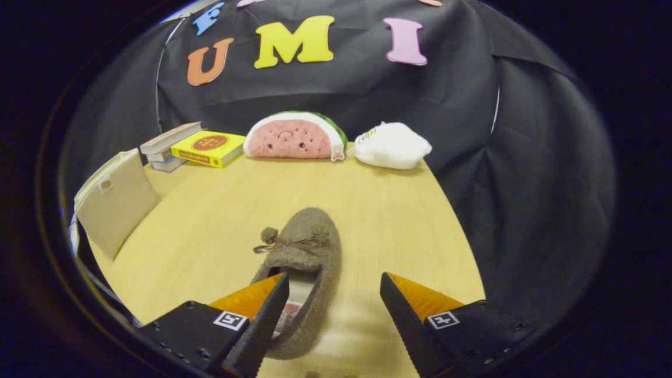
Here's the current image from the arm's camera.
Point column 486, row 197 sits 24.7 in from the camera.
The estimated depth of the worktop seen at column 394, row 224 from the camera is 12.5 in.
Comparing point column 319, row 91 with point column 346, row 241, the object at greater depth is point column 319, row 91.
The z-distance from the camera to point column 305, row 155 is 20.3 in.
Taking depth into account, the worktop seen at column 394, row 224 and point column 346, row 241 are 3.7 in apart.
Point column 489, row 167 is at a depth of 23.9 in.
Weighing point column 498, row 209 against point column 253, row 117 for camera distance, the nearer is point column 498, row 209.
